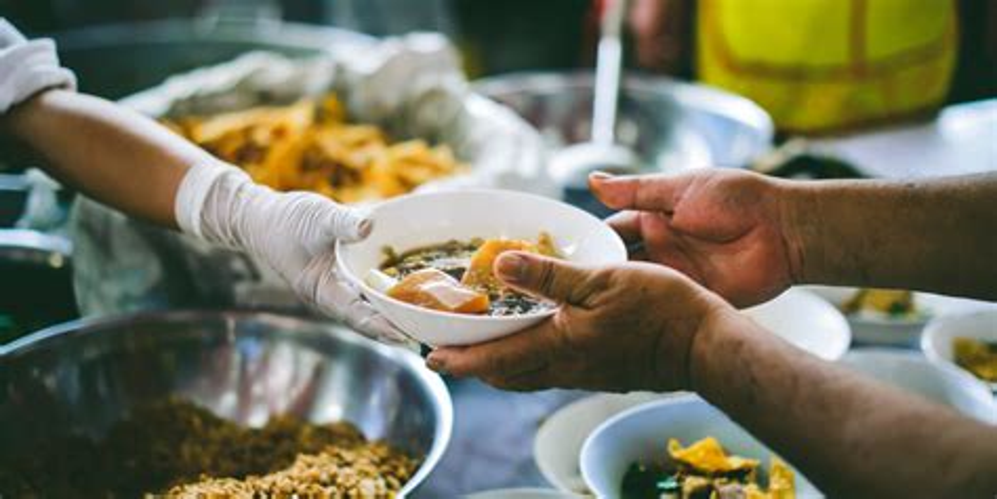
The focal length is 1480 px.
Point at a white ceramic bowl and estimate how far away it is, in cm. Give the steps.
Position in the image: (465, 226)
Edges: (343, 272), (608, 228)
Size in pixels = sqrt((608 - 343)^2 + (272 - 228)^2) = 269 px
True size ≈ 16.8 cm
Depth = focal length * true size / size in pixels = 1480 * 16.8 / 269 = 92.4 cm
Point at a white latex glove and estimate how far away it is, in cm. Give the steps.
Position in the image: (282, 238)
Edges: (188, 171), (411, 342)
Size in pixels = sqrt((411 - 188)^2 + (342 - 171)^2) = 281 px
True size ≈ 17.6 cm
Depth = focal length * true size / size in pixels = 1480 * 17.6 / 281 = 92.7 cm
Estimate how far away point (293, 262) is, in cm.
93.1
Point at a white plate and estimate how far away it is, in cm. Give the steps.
Position in the image: (575, 432)
Edges: (541, 472), (646, 392)
Size in pixels = sqrt((646 - 541)^2 + (472 - 392)^2) = 132 px
True size ≈ 8.8 cm
Depth = focal length * true size / size in pixels = 1480 * 8.8 / 132 = 98.7 cm
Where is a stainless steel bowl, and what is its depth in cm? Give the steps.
Position in the image: (642, 116)
Edges: (476, 89), (770, 140)
Size in pixels = sqrt((770 - 476)^2 + (140 - 89)^2) = 298 px
True size ≈ 29.5 cm
Depth = focal length * true size / size in pixels = 1480 * 29.5 / 298 = 146.5 cm
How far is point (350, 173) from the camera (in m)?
1.197
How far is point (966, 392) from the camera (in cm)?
99.4
